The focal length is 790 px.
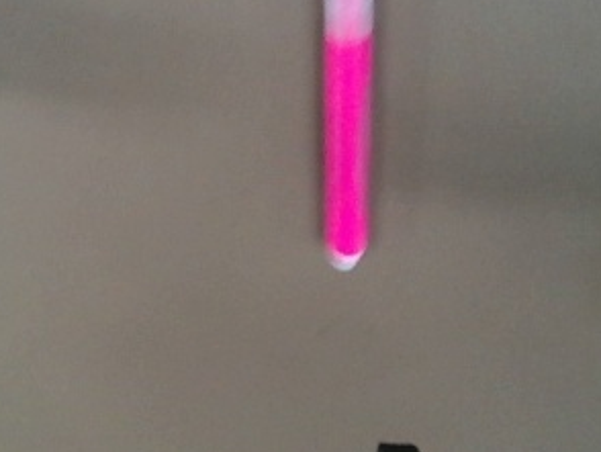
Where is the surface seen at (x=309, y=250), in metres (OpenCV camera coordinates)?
(0.003, 0.010, 0.323)

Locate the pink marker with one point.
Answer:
(344, 133)

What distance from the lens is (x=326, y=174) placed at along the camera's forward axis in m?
0.296

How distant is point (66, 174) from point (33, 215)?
0.091ft

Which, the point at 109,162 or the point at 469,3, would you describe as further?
the point at 109,162

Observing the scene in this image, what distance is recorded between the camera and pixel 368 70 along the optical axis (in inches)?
10.61

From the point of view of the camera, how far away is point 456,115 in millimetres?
282

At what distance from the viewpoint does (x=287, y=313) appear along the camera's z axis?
1.132 feet

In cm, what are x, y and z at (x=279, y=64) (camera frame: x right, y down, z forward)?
(-0.8, -5.6, 27.2)

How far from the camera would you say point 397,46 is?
0.266m

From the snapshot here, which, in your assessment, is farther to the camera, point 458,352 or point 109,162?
point 458,352

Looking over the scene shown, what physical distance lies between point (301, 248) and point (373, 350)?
6.5 cm

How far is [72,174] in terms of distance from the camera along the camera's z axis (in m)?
0.304

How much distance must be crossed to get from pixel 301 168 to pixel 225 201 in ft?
0.110

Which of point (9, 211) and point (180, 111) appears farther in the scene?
point (9, 211)

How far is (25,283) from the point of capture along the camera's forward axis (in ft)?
1.124

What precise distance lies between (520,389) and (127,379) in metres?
0.179

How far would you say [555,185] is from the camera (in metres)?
0.298
